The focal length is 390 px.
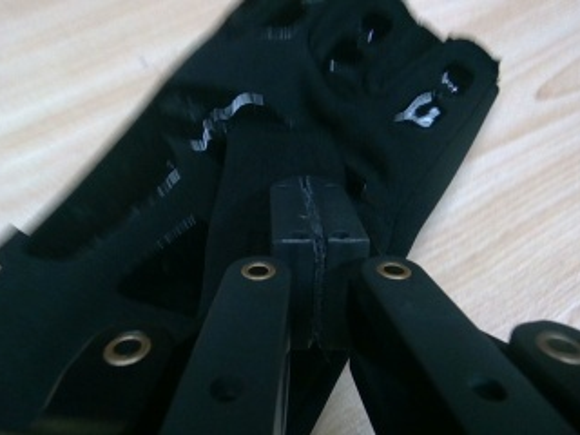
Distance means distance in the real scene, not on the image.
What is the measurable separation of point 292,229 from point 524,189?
90mm

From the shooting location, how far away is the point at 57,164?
13.1 centimetres

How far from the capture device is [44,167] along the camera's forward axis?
13.0 centimetres

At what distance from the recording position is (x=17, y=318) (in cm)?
9.6

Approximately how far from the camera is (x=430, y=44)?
132mm

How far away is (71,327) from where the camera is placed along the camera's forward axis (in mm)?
96

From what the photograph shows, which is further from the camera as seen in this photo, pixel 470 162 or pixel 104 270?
pixel 470 162

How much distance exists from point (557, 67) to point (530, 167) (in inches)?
1.84

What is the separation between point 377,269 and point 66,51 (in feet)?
0.48

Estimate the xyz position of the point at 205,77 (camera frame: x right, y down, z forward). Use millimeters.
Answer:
(-25, -42, 116)

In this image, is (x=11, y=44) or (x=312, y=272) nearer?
(x=312, y=272)

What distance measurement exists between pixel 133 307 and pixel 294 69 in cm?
8.6

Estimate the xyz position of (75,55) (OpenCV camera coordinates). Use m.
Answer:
(-0.082, -0.062, 0.147)

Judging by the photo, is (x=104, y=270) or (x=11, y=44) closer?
(x=104, y=270)

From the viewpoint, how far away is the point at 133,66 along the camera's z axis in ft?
0.48

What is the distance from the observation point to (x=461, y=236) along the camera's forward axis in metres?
0.12

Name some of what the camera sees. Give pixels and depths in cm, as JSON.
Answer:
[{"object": "black glove", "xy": [283, 116], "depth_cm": 11.2}]

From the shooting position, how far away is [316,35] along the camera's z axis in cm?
12.9
